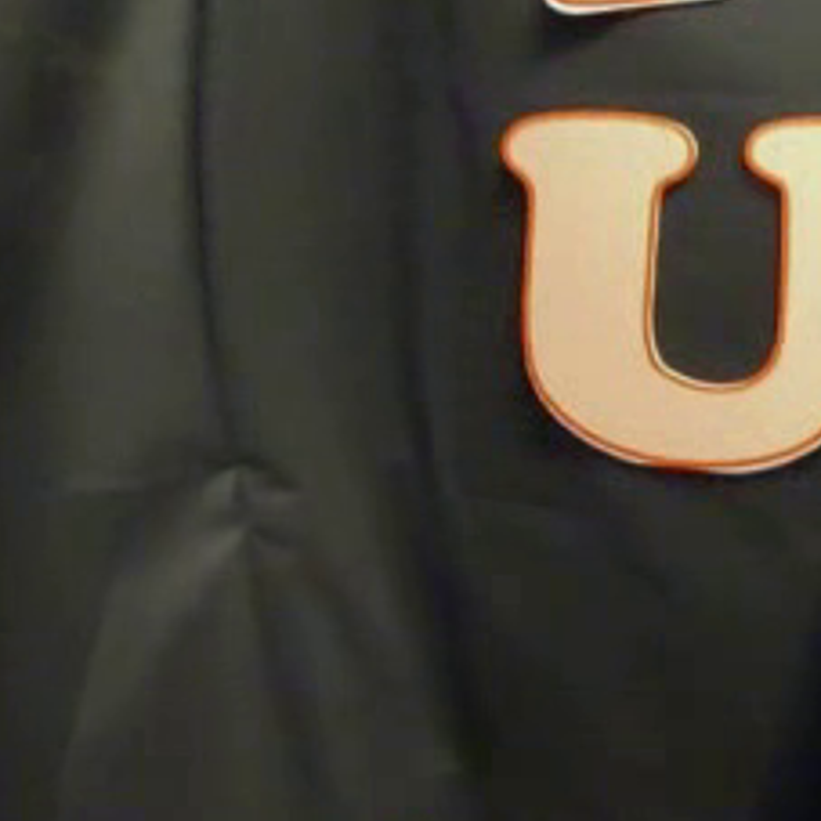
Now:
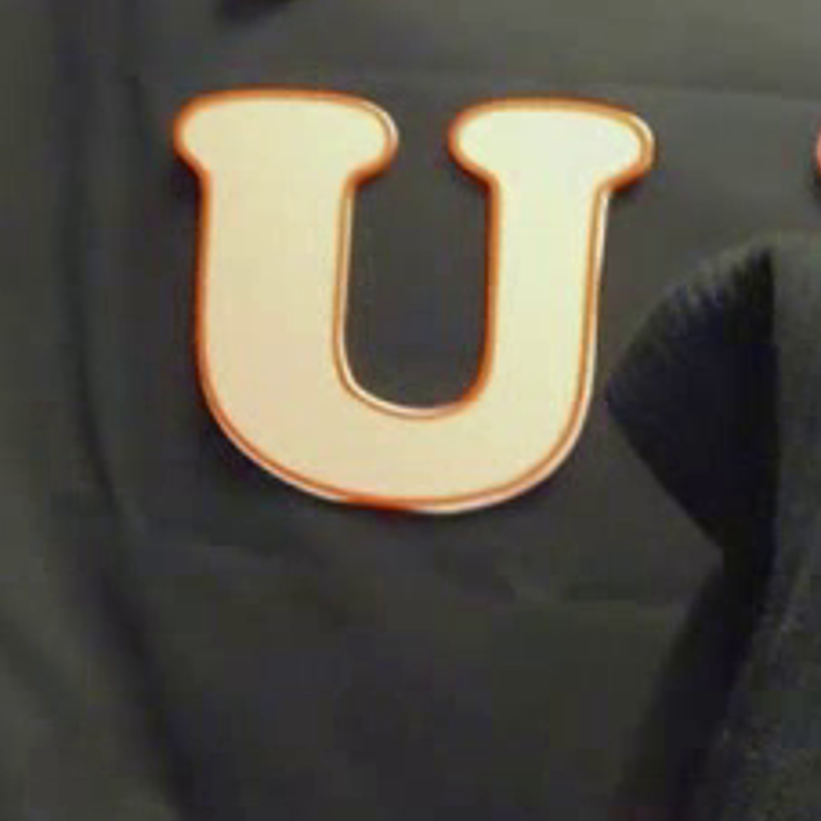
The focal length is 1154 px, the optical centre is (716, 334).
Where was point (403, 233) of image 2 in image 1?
[702, 232]
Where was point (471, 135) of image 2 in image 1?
[763, 148]
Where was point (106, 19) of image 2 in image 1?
[428, 50]
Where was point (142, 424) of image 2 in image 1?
[464, 403]
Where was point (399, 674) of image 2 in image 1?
[691, 621]
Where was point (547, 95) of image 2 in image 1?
out of view
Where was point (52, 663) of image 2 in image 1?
[369, 613]
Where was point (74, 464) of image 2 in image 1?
[401, 438]
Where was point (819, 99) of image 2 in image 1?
out of view
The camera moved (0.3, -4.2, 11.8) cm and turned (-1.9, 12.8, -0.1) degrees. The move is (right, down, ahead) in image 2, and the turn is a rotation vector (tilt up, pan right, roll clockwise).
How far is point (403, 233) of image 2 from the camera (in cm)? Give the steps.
In image 1: (702, 232)
Lens distortion: too large to triangulate
Estimated depth ≈ 75.0 cm
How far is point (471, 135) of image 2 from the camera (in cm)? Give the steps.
In image 1: (763, 148)
Lens distortion: too large to triangulate
Estimated depth ≈ 74.4 cm
